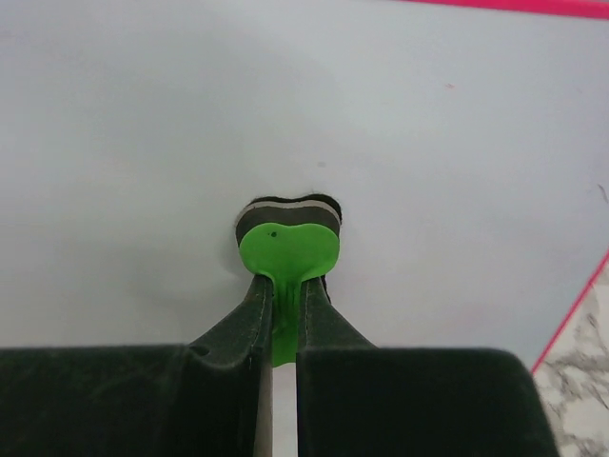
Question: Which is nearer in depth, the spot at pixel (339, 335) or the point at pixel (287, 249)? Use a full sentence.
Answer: Of the point at pixel (287, 249) and the spot at pixel (339, 335), the one nearer the lens is the spot at pixel (339, 335).

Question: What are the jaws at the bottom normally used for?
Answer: Grasping and holding things

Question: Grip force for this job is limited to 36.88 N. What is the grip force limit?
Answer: The grip force limit is 36.88 N.

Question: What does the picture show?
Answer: Dark jaws and a bright green piece sit in front of a dark object with a lighter band, over a pale surface with a pink-red edge.

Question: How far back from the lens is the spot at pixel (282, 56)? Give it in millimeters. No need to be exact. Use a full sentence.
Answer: The range from the camera to the spot at pixel (282, 56) is 119 millimetres.

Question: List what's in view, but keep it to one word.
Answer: Gripper

